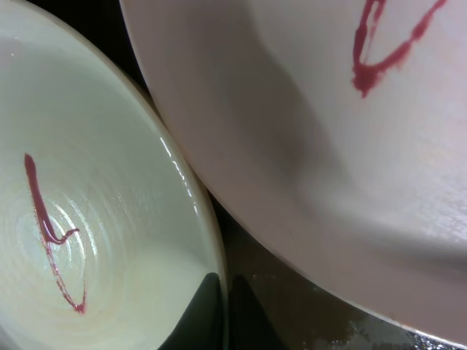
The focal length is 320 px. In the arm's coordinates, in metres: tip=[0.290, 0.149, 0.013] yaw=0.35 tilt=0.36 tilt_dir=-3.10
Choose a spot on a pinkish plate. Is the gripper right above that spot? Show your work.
Pinkish plate: at (383, 146)
Spot straight below the gripper: (246, 250)
Offset right in the picture ≈ 0.039 m
Offset up in the picture ≈ 0.043 m
Picture right, in the arm's axes = (cos(yaw), sin(yaw)) = (cos(0.35), sin(0.35)) = (0.939, 0.343)
Picture up, in the arm's axes = (-sin(yaw), cos(yaw)) = (-0.343, 0.939)
Move = offset right * picture right + offset up * picture up = 0.039 * (0.939, 0.343) + 0.043 * (-0.343, 0.939) = (0.022, 0.054) m
New position = tip + move = (0.290, 0.149) + (0.022, 0.054) = (0.312, 0.203) m
Distance to move = sqrt(0.022^2 + 0.054^2) = 0.058 m
Lined up (within 0.02 m)? 0.058 >= 0.02, so no
